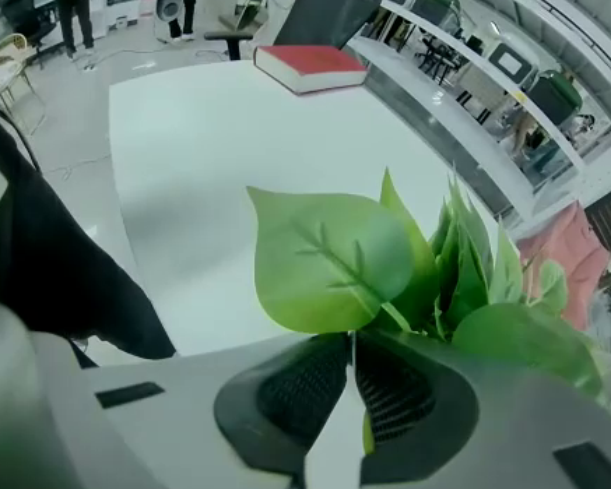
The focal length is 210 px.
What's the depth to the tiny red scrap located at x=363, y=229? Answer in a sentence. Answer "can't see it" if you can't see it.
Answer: can't see it
How far apart, point to point, are the spot at pixel x=203, y=211 and the big veined leaves located at x=334, y=259? Answer in a sentence. Answer "can't see it" if you can't see it.
Answer: Measured point to point, the spot at pixel x=203, y=211 and the big veined leaves located at x=334, y=259 are 21.4 cm apart.
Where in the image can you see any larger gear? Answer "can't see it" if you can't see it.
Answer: can't see it
Looking at this photo, would you say the spot at pixel x=411, y=315 is nearer to the camera than the spot at pixel x=218, y=116?
Answer: Yes
